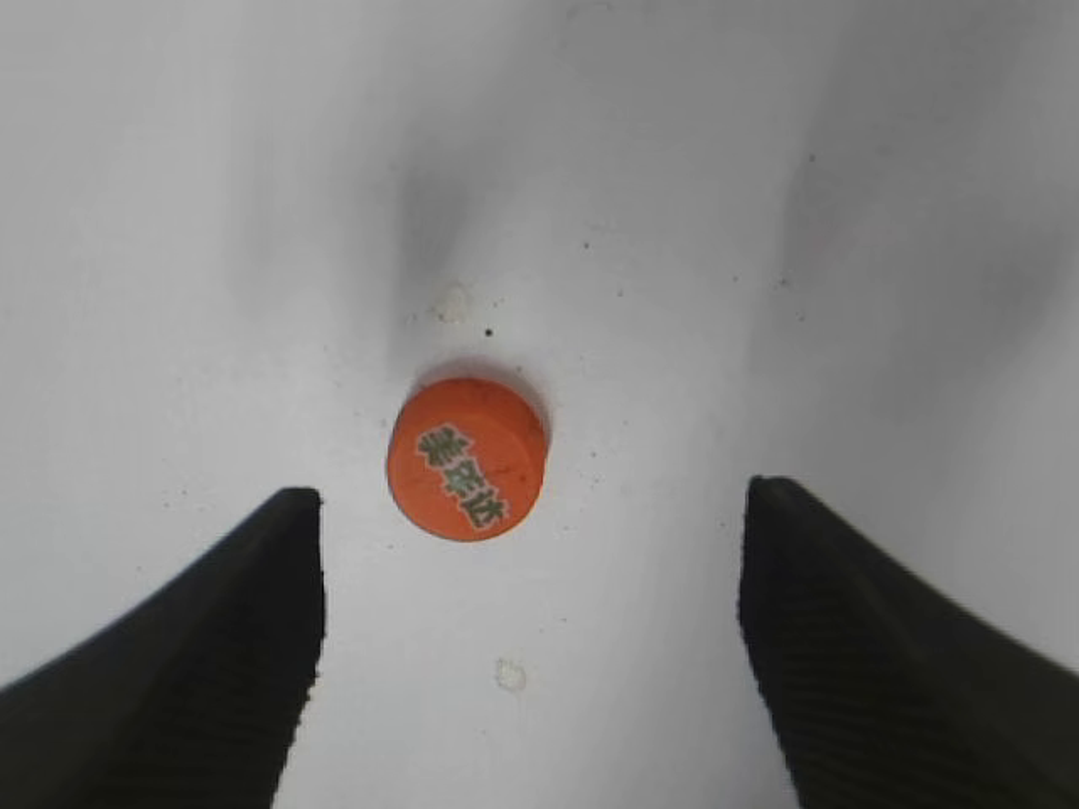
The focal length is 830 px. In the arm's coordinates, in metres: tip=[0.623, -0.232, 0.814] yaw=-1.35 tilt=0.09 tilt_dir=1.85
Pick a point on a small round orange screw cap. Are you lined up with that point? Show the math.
Small round orange screw cap: at (466, 459)
Where the gripper would land: (544, 467)
Offset right in the picture ≈ -0.014 m
Offset up in the picture ≈ 0.002 m
Picture right, in the arm's axes = (cos(yaw), sin(yaw)) = (cos(-1.35), sin(-1.35)) = (0.219, -0.976)
Picture up, in the arm's axes = (-sin(yaw), cos(yaw)) = (0.976, 0.219)
Move = offset right × picture right + offset up × picture up = -0.014 × (0.219, -0.976) + 0.002 × (0.976, 0.219) = (-0.001, 0.014) m
Goal = tip + move = (0.623, -0.232) + (-0.001, 0.014) = (0.622, -0.218) m
Distance to move = √((-0.001)² + 0.014²) = 0.014 m
Lined up (within 0.02 m)? 0.014 < 0.02, so yes
